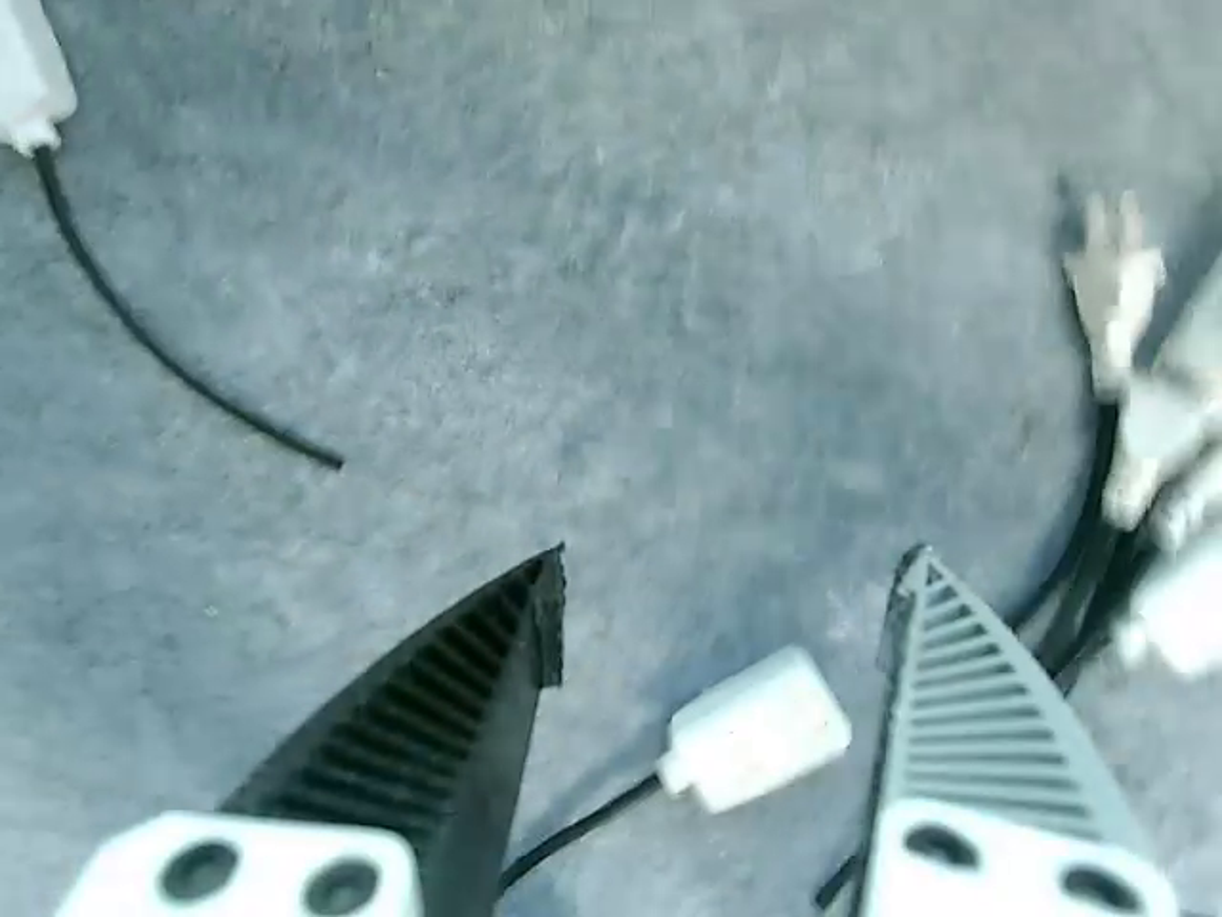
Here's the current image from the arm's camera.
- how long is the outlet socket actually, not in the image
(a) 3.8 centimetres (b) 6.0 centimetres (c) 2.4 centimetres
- (b) 6.0 centimetres
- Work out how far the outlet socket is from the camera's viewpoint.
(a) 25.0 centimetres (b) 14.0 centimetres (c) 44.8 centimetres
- (a) 25.0 centimetres
